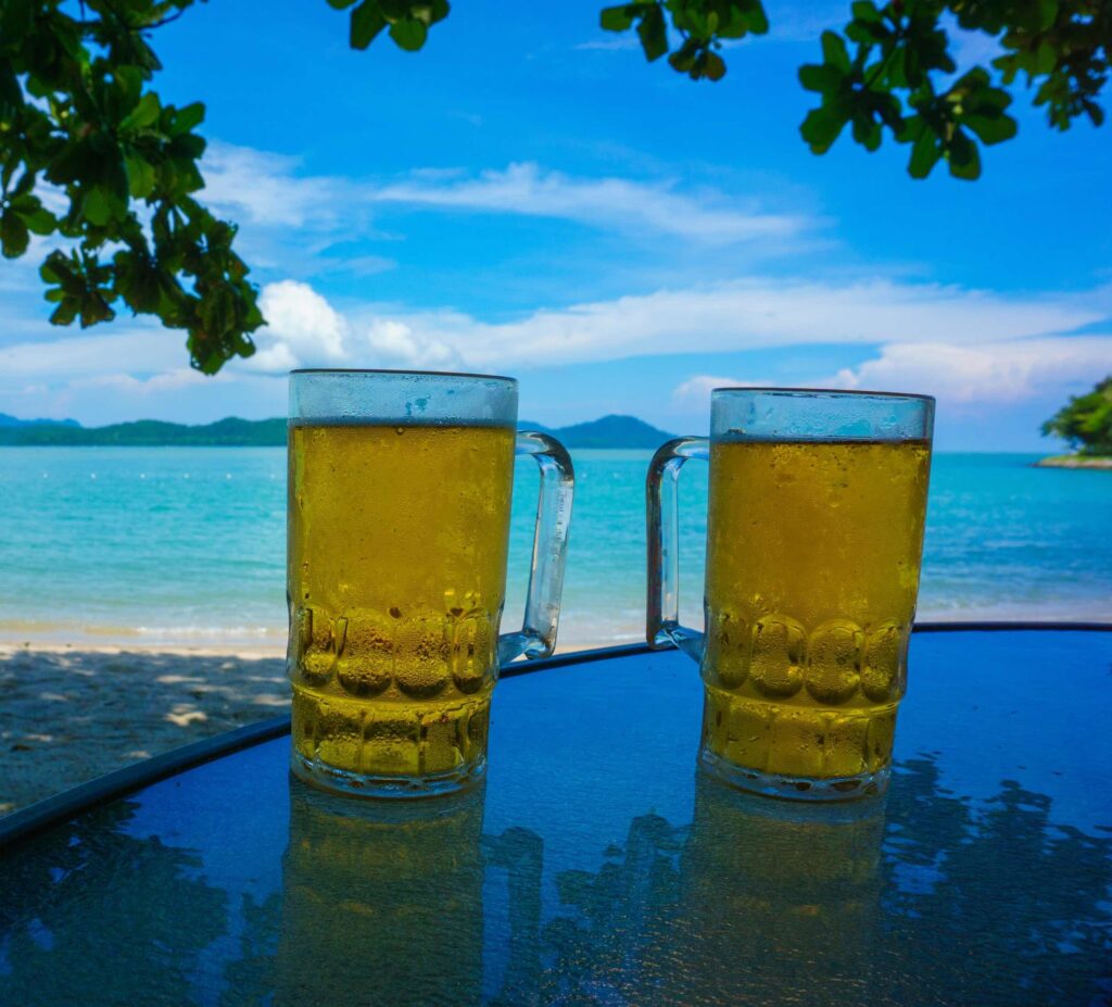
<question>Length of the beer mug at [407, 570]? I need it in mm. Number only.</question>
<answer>151</answer>
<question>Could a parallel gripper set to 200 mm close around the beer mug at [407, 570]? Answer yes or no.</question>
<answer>Yes</answer>
